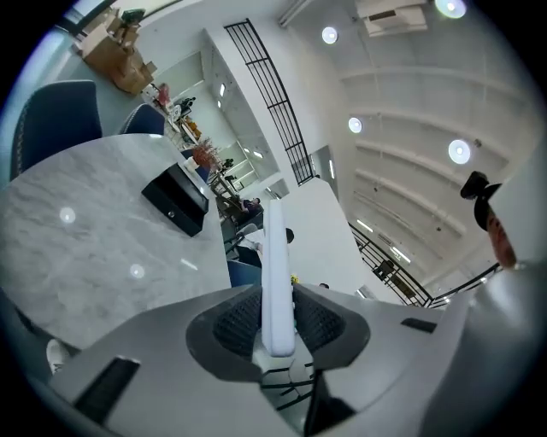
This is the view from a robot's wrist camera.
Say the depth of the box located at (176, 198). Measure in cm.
I'd estimate 44.5 centimetres.
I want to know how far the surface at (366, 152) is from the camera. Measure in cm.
Depth: 419.6 centimetres.
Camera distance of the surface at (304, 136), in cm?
Close to 390.6 centimetres.
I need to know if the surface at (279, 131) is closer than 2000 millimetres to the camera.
no
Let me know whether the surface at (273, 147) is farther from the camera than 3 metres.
yes
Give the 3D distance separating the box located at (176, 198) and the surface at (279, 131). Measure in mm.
4196 millimetres or so.
